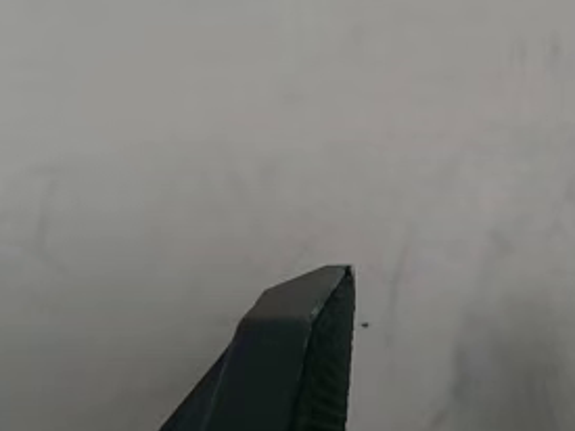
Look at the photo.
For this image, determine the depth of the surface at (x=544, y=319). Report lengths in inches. 5.2 inches.
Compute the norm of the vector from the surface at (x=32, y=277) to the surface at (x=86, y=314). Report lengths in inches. 0.5 inches.
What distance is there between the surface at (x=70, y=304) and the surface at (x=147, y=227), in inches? 0.7 inches.
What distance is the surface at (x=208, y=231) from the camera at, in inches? 5.7 inches.
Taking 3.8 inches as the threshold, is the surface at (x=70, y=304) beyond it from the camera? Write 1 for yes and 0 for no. 1
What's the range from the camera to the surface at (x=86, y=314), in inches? 5.4 inches.
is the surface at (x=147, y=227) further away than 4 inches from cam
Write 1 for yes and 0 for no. 1
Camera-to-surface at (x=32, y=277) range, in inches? 5.6 inches.
